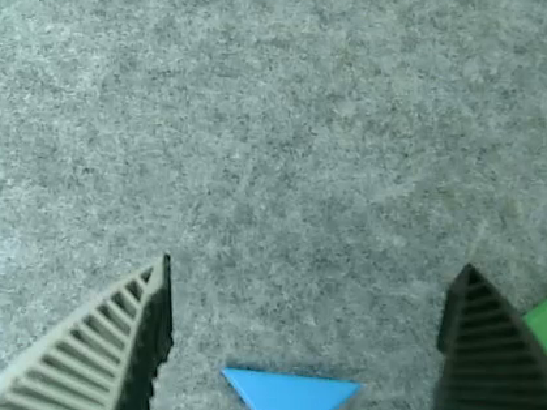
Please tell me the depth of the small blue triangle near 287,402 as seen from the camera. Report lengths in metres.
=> 0.180
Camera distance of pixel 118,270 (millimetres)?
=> 184
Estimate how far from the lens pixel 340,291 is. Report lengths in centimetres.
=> 19.5
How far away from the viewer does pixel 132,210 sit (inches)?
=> 7.3
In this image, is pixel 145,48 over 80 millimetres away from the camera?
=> Yes.
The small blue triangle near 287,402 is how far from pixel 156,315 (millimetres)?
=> 81
